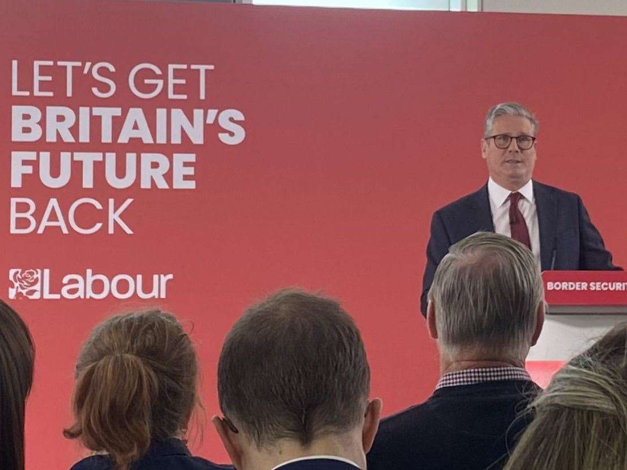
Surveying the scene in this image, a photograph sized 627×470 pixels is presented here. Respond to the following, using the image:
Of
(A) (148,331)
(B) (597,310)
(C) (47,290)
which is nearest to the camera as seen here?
(A) (148,331)

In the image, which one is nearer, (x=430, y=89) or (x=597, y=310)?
(x=597, y=310)

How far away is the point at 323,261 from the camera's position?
5086 millimetres

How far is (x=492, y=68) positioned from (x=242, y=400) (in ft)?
14.3

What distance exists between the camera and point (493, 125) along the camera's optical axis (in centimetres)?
504

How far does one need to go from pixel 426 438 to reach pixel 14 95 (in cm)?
385

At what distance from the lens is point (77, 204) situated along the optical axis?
16.2 ft

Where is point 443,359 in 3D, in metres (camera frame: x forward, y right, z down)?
(1.85, 0.25, 0.24)

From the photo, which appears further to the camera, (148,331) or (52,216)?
(52,216)

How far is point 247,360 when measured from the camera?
4.00ft

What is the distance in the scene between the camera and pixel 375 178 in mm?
5188

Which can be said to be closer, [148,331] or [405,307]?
[148,331]

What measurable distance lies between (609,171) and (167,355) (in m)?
3.86

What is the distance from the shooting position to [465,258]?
1903 mm

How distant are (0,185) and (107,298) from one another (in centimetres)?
78

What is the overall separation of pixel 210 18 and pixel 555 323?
2591 mm

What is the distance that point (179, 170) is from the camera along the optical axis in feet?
16.5

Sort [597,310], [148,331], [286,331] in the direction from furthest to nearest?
[597,310], [148,331], [286,331]

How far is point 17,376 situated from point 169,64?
12.5ft

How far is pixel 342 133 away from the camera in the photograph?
5198 mm

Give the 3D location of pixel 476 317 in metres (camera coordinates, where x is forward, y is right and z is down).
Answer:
(1.81, 0.30, 0.15)

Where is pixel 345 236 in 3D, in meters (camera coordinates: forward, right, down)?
(5.13, 0.17, 0.01)

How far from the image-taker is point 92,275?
4.91m
